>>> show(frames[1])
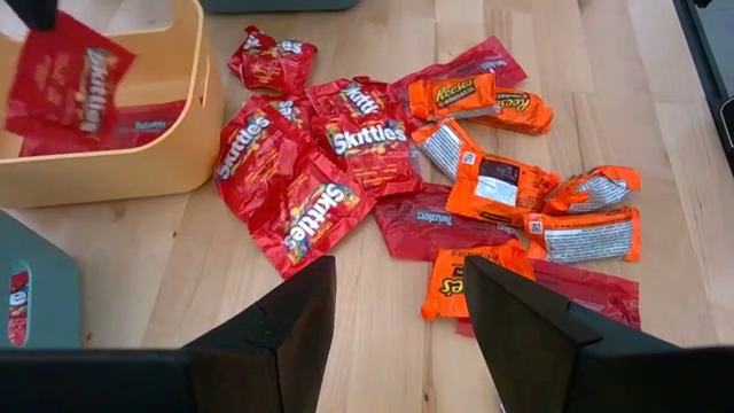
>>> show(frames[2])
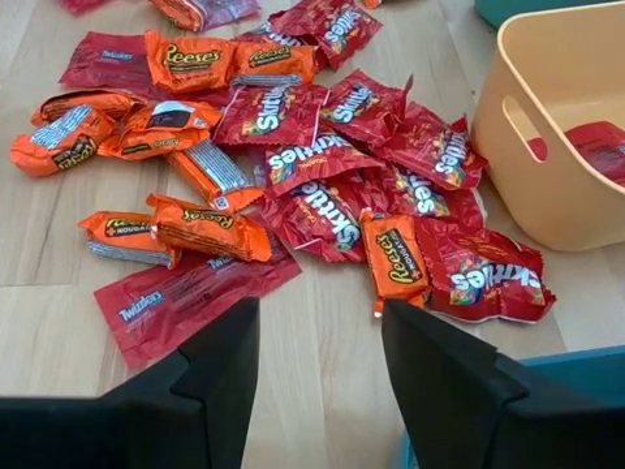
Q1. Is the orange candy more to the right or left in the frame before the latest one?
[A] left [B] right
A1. B

